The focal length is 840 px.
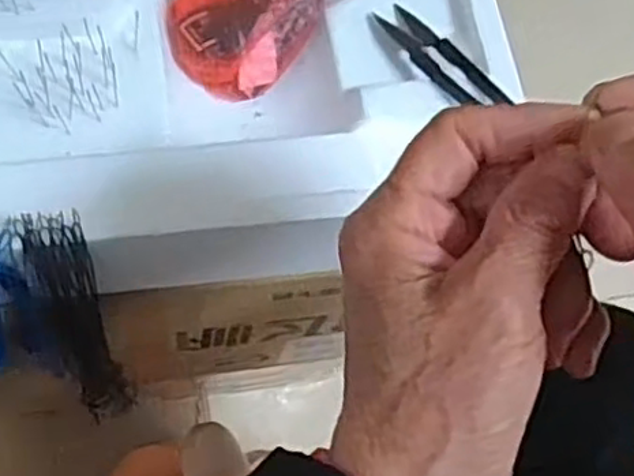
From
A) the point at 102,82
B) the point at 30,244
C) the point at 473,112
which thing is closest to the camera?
the point at 473,112

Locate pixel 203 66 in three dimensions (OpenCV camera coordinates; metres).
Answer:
(-0.062, -0.094, 0.452)

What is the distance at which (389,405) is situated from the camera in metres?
0.232

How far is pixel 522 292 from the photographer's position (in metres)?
0.230

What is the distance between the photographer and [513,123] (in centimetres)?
25.3

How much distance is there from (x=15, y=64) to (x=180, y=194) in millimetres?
113

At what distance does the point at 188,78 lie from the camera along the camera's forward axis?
0.460 m

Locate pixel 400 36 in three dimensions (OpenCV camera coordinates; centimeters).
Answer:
(4.4, -10.8, 45.9)

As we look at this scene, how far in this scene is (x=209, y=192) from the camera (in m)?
0.409

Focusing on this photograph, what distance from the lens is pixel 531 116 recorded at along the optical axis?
25.2 centimetres

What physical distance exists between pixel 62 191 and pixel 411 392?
9.22 inches

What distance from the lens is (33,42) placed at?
0.420 metres

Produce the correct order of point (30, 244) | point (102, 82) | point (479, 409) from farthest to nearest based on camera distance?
point (102, 82) > point (30, 244) > point (479, 409)

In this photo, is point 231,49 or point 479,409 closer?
point 479,409

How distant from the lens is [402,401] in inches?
9.05

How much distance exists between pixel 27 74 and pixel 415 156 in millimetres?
251

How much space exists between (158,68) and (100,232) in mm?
106

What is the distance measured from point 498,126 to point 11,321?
29.5 centimetres

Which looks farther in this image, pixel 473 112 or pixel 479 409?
pixel 473 112

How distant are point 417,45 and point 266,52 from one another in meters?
0.080

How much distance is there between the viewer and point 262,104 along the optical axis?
46.7cm

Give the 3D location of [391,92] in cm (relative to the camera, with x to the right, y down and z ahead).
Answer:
(3.8, -7.6, 44.6)

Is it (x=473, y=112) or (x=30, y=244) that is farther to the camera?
(x=30, y=244)
